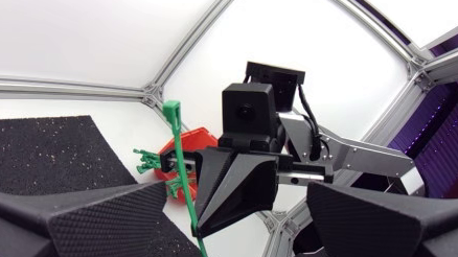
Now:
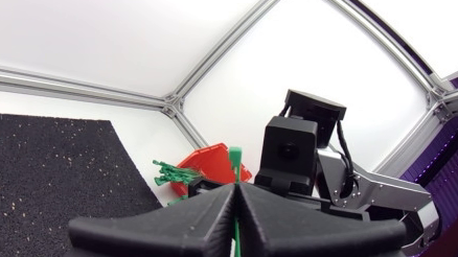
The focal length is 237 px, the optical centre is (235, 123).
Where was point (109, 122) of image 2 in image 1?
[89, 117]
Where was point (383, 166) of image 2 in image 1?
[367, 138]
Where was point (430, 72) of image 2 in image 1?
[408, 42]
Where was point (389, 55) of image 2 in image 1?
[365, 28]
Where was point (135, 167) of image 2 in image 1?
[117, 158]
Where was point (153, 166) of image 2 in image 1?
[134, 155]
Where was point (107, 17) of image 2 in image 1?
[78, 14]
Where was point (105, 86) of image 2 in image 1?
[83, 82]
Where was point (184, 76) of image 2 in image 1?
[161, 65]
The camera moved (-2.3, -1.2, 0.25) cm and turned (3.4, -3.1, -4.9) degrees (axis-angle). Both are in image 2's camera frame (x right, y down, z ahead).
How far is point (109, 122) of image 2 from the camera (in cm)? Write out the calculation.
Same point in image 1: (89, 117)
Lens distortion: too large to triangulate
Depth by eye ≈ 55.4 cm
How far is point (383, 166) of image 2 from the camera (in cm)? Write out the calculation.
Same point in image 1: (367, 138)
Lens distortion: too large to triangulate
Depth by eye ≈ 64.5 cm
